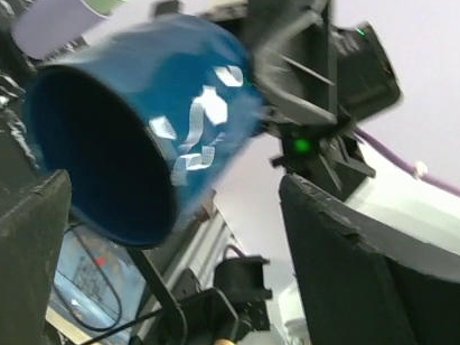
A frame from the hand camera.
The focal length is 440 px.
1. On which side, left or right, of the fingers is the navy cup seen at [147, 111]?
Left.
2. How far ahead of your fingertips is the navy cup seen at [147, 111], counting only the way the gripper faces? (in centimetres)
2.1 cm.
